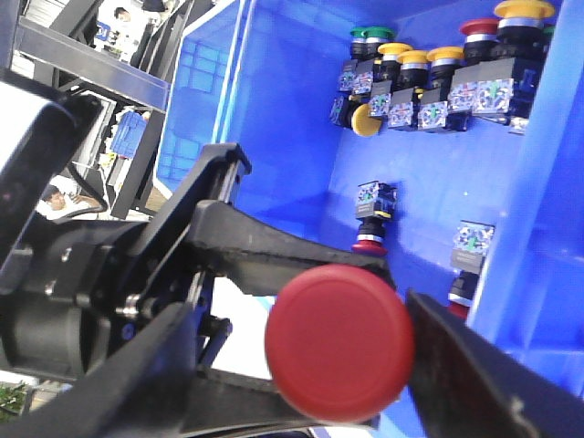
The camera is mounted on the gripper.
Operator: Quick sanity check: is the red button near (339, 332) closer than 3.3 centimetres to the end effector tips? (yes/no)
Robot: Yes
